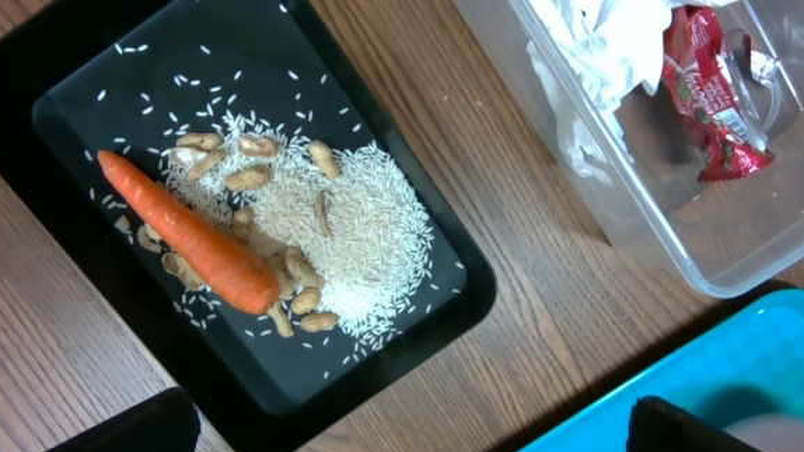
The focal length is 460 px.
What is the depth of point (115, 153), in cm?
27.8
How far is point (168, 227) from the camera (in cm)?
26.3
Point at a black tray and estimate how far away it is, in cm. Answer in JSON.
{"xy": [265, 424], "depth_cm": 30.2}
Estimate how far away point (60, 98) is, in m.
0.272
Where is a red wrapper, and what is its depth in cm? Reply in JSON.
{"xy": [695, 74], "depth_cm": 25.3}
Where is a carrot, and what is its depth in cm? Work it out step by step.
Location: (234, 272)
Edge pixels: (106, 177), (272, 301)
Apparent size = √((272 − 106)² + (301 − 177)²) = 207 px
Real size ≈ 12.3 cm
Distance from the camera = focal length × real size ÷ apparent size = 460 × 12.3 ÷ 207 = 27.3 cm
